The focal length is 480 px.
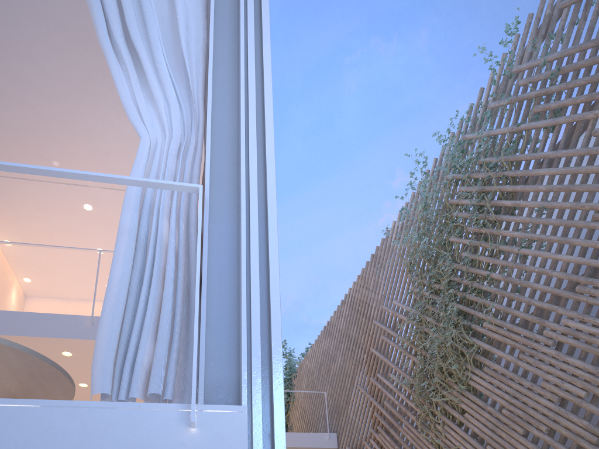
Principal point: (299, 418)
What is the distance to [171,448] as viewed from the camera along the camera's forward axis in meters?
0.83

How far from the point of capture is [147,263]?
108 cm

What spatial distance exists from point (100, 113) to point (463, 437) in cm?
288

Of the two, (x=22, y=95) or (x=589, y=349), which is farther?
(x=22, y=95)

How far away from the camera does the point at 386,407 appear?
13.7 feet

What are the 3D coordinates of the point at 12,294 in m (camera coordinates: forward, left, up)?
(4.01, 2.39, 1.02)

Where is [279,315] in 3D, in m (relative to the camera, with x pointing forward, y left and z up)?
(0.97, 0.04, 0.21)

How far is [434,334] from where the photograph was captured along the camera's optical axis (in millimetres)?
3286

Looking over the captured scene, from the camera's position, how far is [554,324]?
238 centimetres

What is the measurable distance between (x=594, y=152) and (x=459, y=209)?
1035 millimetres

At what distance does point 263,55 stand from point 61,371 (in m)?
1.02

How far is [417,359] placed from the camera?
3598 millimetres

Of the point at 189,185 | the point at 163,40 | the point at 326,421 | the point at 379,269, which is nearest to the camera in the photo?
the point at 189,185

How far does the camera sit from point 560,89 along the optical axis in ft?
8.01

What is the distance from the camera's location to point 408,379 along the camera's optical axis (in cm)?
370

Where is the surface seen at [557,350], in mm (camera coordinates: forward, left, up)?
(2425, -1301, 340)

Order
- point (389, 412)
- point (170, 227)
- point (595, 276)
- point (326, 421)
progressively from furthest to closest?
1. point (326, 421)
2. point (389, 412)
3. point (595, 276)
4. point (170, 227)

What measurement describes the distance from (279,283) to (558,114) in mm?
2416

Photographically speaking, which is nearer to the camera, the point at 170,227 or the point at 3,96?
the point at 170,227

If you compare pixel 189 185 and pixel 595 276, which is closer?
pixel 189 185

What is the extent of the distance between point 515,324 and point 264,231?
222cm

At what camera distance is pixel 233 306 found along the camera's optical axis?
3.42 ft

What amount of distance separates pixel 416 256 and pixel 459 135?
848 mm
